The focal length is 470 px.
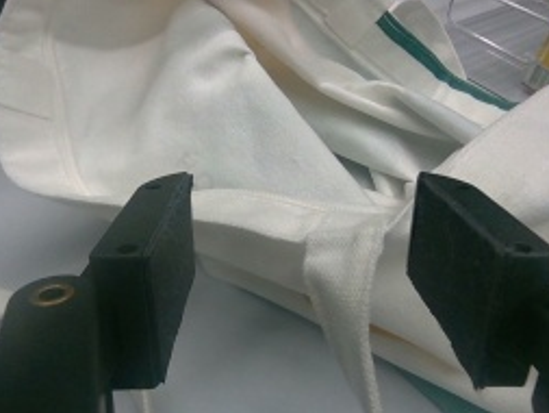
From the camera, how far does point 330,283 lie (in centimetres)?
13.2

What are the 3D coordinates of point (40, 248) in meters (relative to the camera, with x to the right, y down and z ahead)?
(-0.119, 0.022, 0.238)

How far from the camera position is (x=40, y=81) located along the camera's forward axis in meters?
0.211

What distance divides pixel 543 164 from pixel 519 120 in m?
0.021

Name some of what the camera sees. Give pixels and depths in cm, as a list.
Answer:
- white strap [339, 290]: 13.0 cm
- crumpled white tote bag [248, 127]: 19.6 cm

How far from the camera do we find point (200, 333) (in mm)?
211

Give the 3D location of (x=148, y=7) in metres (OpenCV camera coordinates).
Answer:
(-0.068, -0.107, 0.258)

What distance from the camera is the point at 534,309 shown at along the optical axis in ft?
0.253

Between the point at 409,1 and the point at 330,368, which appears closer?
the point at 330,368

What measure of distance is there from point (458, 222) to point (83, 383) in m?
0.070

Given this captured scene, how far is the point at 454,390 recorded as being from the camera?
179 mm

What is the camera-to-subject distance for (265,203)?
0.545 feet

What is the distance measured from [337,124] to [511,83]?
17.1cm

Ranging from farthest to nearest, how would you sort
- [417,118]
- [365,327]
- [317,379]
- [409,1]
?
1. [409,1]
2. [417,118]
3. [317,379]
4. [365,327]

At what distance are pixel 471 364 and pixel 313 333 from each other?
135 mm

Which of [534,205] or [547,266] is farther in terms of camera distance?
[534,205]

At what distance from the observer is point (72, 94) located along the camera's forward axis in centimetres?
22.7

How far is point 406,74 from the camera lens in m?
0.298
